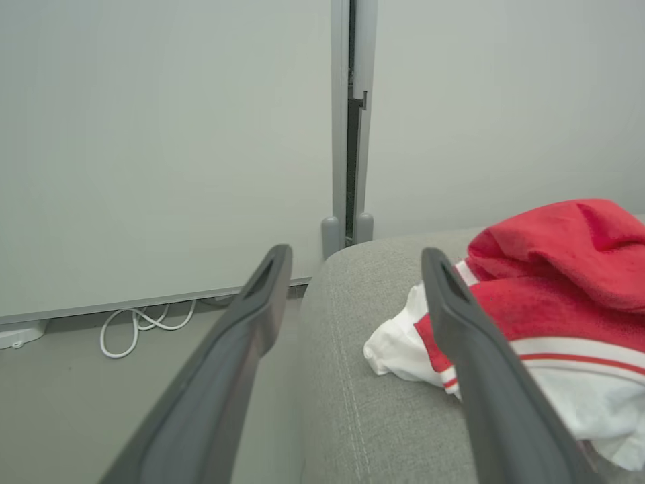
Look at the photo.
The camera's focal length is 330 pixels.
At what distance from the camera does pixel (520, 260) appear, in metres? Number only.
0.220
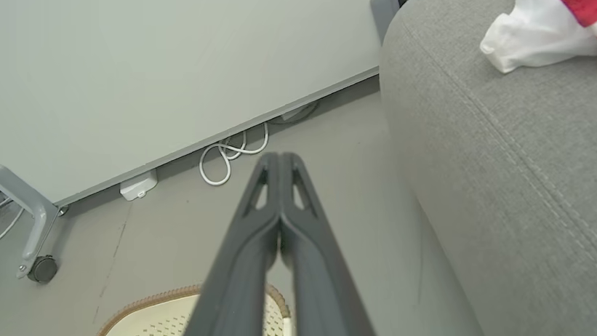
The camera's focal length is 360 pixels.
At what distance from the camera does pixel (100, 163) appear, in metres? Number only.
0.850
